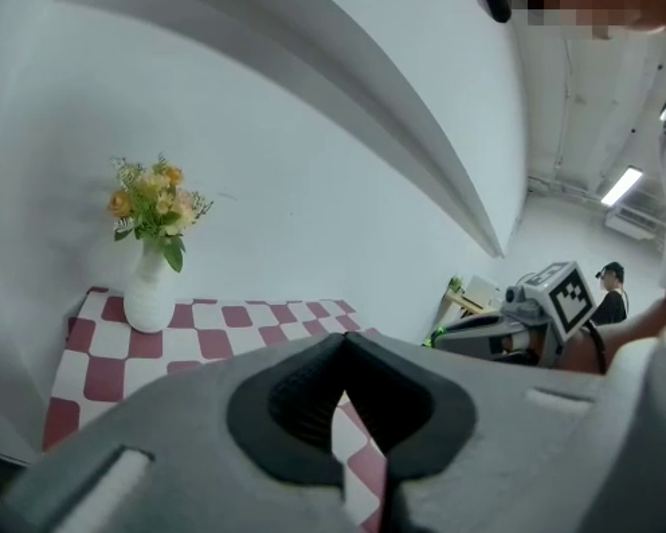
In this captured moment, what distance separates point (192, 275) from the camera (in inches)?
18.08

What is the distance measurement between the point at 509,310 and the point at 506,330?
0.054 meters

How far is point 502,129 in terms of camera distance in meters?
0.931

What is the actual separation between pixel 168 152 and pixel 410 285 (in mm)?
1265

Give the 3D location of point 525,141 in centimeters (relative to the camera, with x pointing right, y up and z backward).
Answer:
(252.0, 155.7, -167.9)

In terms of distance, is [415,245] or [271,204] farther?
[415,245]

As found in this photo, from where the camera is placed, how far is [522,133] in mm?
1436

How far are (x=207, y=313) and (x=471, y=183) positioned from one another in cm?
121.0

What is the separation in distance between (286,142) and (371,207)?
0.387 meters

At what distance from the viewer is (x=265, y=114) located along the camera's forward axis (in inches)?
14.96

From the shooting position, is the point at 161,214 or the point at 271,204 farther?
the point at 271,204

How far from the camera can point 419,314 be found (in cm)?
158.3

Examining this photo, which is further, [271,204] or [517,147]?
[517,147]

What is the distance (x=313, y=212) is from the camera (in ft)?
1.914

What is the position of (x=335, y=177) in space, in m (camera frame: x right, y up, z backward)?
(0.004, 0.265, -0.569)

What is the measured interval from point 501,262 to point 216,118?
17.197ft

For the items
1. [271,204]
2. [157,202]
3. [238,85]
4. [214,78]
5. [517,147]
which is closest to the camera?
[157,202]

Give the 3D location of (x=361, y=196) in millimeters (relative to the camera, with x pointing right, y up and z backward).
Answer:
(99, 240, -665)

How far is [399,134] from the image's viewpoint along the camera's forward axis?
0.631m

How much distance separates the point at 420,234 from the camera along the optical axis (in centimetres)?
102.5

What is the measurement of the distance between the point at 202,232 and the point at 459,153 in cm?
92.8

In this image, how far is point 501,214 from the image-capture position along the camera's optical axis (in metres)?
1.664

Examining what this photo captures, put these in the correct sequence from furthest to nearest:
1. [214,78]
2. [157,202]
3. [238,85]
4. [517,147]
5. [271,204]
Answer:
1. [517,147]
2. [271,204]
3. [238,85]
4. [214,78]
5. [157,202]
